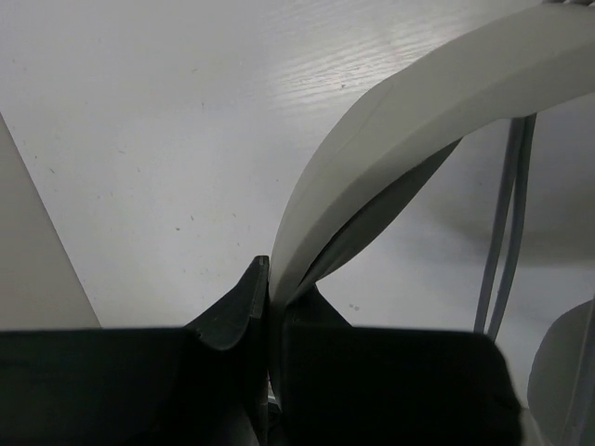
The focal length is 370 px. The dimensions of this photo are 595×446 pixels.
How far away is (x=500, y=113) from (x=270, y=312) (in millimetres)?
74

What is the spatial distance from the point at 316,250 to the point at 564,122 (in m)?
0.19

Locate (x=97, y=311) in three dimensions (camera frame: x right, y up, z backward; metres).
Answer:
(-0.279, -0.119, -0.504)

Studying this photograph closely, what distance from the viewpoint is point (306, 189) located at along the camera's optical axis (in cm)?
9.6

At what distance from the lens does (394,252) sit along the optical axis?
278 mm

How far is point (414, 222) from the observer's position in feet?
0.86

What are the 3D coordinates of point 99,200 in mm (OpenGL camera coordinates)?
(-219, 29, -402)

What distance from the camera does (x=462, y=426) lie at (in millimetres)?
29

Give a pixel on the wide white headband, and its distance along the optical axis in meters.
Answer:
(409, 103), 0.079 meters

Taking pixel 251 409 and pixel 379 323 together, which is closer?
pixel 251 409

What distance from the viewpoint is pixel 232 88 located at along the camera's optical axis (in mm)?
279

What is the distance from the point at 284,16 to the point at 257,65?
0.04 m

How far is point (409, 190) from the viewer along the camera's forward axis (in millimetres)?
94

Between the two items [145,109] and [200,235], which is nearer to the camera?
[145,109]

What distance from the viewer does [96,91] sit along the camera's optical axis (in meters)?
0.34

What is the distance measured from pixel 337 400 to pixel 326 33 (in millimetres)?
248

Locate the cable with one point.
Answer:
[497,242]

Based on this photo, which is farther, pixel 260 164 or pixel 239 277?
pixel 239 277

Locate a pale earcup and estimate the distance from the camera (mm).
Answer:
(562, 373), 155 mm

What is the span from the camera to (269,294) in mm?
105
